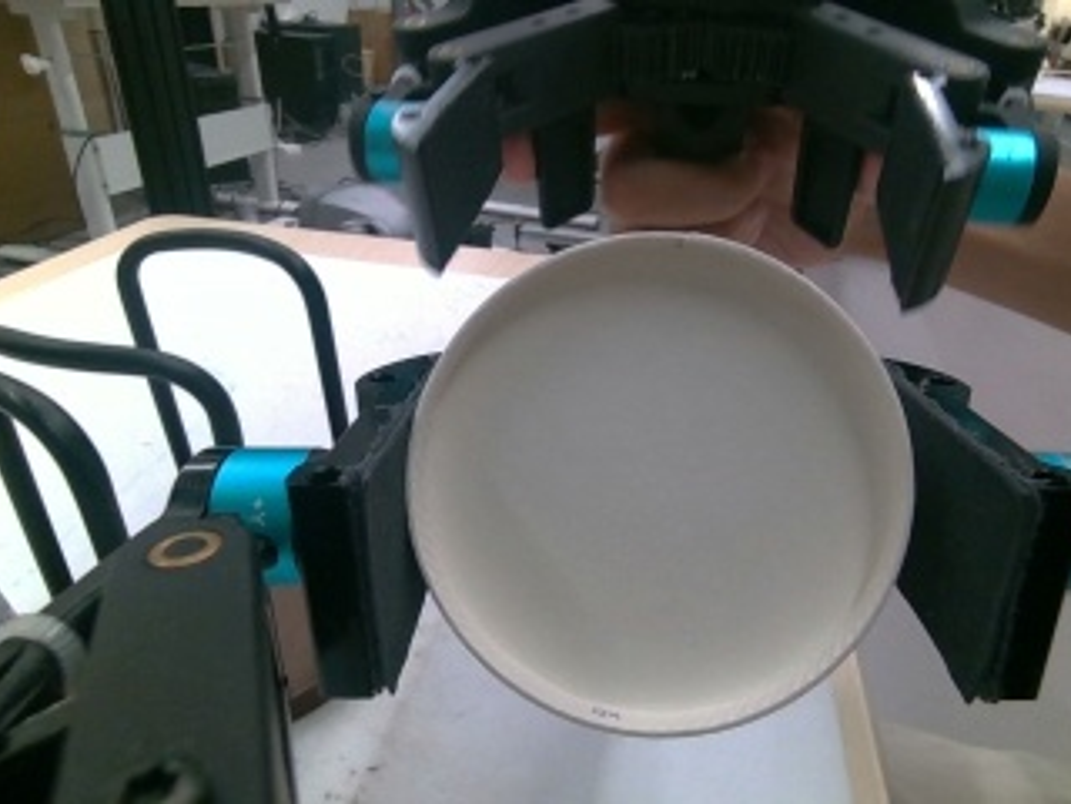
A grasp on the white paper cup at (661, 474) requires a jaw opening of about 0.055 m.
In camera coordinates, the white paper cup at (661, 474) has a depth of 0.081 m.
